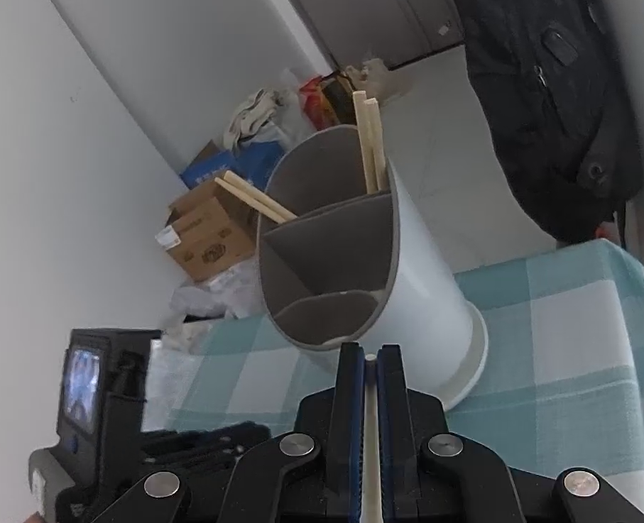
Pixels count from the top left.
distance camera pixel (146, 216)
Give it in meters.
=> Approx. 1.338 metres.
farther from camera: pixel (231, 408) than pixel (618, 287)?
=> Yes.
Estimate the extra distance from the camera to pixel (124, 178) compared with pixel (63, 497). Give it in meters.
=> Approx. 1.117 metres.
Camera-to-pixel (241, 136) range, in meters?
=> Approx. 1.539 metres.
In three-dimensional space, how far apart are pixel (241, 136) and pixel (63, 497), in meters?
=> Approx. 1.493 metres.
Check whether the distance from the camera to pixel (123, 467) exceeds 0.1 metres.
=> Yes.
